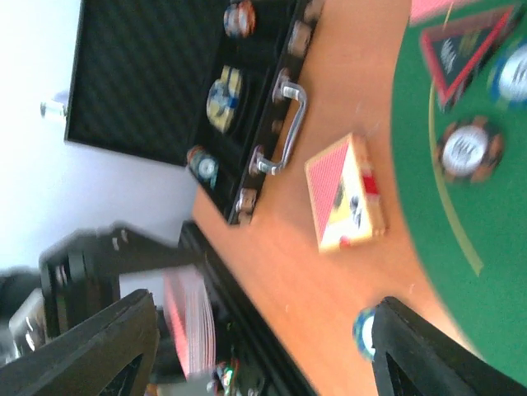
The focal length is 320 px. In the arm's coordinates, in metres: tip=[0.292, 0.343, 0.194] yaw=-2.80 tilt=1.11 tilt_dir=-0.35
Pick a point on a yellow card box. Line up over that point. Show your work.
Yellow card box: pixel (348, 218)
Spot straight below the gripper: (520, 282)
Gap right in the image ≈ -0.115 m
Gap up in the image ≈ 0.045 m
Image right, in the arm's axes = (cos(yaw), sin(yaw)) = (cos(-2.80), sin(-2.80)) = (-0.942, -0.335)
Image up, in the arm's axes = (-sin(yaw), cos(yaw)) = (0.335, -0.942)
Move = gap right * image right + gap up * image up = -0.115 * (-0.942, -0.335) + 0.045 * (0.335, -0.942) = (0.123, -0.004) m
Goal = tip + move = (0.292, 0.343) + (0.123, -0.004) = (0.415, 0.339) m
Distance to move = sqrt(0.123^2 + (-0.004)^2) = 0.123 m
Lined up before the move (within 0.02 m)? 0.123 >= 0.02, so no
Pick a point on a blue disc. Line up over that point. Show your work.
Blue disc: pixel (363, 325)
Spot straight below the gripper: (520, 282)
Gap right in the image ≈ -0.103 m
Gap up in the image ≈ -0.042 m
Image right, in the arm's axes = (cos(yaw), sin(yaw)) = (cos(-2.80), sin(-2.80)) = (-0.942, -0.335)
Image up, in the arm's axes = (-sin(yaw), cos(yaw)) = (0.335, -0.942)
Move = gap right * image right + gap up * image up = -0.103 * (-0.942, -0.335) + (-0.042) * (0.335, -0.942) = (0.083, 0.074) m
Goal = tip + move = (0.292, 0.343) + (0.083, 0.074) = (0.375, 0.417) m
Distance to move = sqrt(0.083^2 + 0.074^2) = 0.111 m
Lined up before the move (within 0.02 m)? 0.111 >= 0.02, so no
